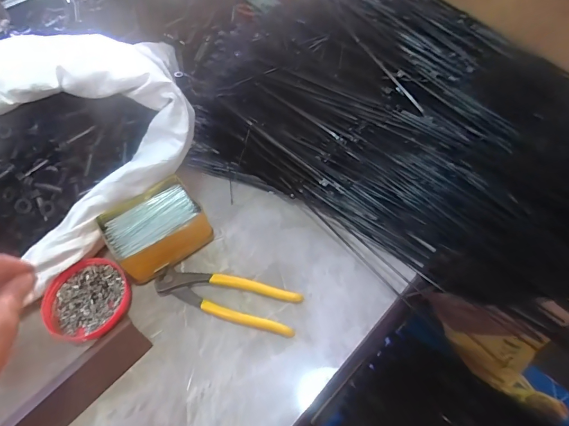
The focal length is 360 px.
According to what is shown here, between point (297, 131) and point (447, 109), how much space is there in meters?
0.189

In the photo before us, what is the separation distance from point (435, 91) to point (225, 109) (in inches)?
10.94

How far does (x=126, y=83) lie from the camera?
1.250 feet

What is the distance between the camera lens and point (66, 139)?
0.442 metres

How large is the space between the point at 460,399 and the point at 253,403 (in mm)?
887

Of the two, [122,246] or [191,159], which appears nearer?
[122,246]

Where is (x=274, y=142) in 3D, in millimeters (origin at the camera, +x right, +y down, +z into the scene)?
(-14, -94, 486)

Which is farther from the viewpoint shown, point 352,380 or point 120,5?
point 352,380

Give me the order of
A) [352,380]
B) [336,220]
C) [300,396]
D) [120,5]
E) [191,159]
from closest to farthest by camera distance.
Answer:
[300,396] < [336,220] < [191,159] < [120,5] < [352,380]

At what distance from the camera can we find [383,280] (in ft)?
1.347

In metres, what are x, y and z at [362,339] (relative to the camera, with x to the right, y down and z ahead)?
(0.080, 0.131, 0.377)

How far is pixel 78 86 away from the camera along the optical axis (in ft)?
1.278

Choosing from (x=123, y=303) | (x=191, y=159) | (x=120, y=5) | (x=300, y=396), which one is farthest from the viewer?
(x=120, y=5)

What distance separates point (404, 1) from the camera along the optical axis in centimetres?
52.5

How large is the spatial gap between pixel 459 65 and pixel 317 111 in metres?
0.191

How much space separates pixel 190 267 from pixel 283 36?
14.60 inches

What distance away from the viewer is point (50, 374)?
0.376 meters

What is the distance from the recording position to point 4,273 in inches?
11.32

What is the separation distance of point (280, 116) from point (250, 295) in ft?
0.795

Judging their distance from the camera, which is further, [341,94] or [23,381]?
[341,94]

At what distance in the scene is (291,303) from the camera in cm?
40.3

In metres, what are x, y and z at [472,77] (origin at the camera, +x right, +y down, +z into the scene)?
(0.242, -0.174, 0.473)

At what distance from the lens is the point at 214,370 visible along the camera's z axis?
0.369 metres
